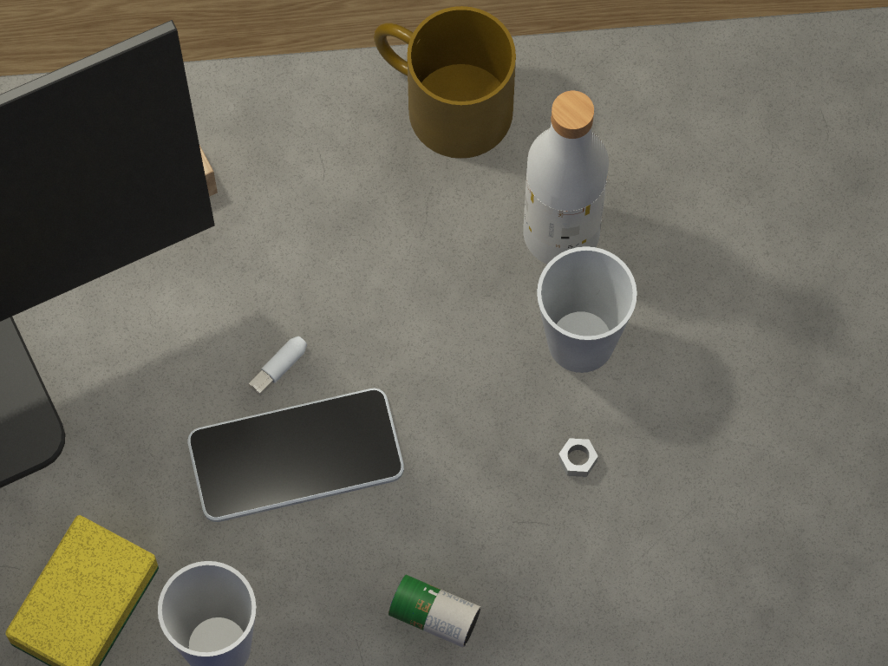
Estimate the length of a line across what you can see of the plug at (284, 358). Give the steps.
Physical size ≈ 5.4 cm
Edge pixels: (254, 390), (303, 339)
Size in the image = √((303 - 254)² + (390 - 339)²) = 71 px
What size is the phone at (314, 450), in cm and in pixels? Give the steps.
Physical size ≈ 15.4 cm
Edge pixels: (196, 477), (394, 432)
Size in the image = √((394 - 196)² + (477 - 432)²) = 203 px
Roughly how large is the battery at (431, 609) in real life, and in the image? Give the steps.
Physical size ≈ 6.3 cm
Edge pixels: (394, 593), (473, 627)
Size in the image = √((473 - 394)² + (627 - 593)²) = 86 px
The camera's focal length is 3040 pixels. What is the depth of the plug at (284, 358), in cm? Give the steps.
Depth = focal length × physical size / size in the image = 3040 × 5.4 / 71 = 231.2 cm
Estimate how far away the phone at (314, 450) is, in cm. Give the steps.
Depth = focal length × physical size / size in the image = 3040 × 15.4 / 203 = 230.6 cm
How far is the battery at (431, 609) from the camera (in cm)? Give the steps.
Depth = focal length × physical size / size in the image = 3040 × 6.3 / 86 = 222.7 cm
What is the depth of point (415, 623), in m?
2.241
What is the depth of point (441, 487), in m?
2.299
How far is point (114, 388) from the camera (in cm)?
232.7
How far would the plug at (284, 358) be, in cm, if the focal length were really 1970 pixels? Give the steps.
Depth = focal length × physical size / size in the image = 1970 × 5.4 / 71 = 149.8 cm
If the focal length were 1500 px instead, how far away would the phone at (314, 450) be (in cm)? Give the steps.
Depth = focal length × physical size / size in the image = 1500 × 15.4 / 203 = 113.8 cm
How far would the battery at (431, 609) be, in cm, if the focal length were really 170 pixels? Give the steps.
Depth = focal length × physical size / size in the image = 170 × 6.3 / 86 = 12.5 cm
